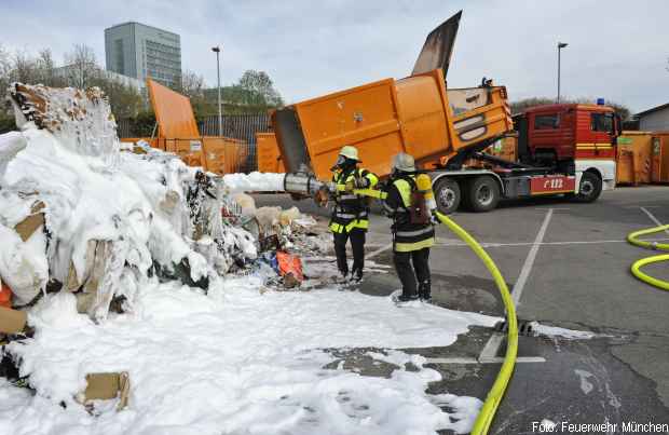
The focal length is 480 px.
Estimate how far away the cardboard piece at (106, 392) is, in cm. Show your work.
Edges: (82, 392), (129, 392)
Actual size ≈ 27.1 cm
Size in the image = 129 - 82 = 47 px
Depth = focal length × actual size / size in the image = 480 × 27.1 / 47 = 276.8 cm
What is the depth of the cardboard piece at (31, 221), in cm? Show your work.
Edges: (44, 204), (18, 234)
Actual size ≈ 27.3 cm
Size in the image = √((44 - 18)² + (234 - 204)²) = 40 px
Depth = focal length × actual size / size in the image = 480 × 27.3 / 40 = 327.6 cm
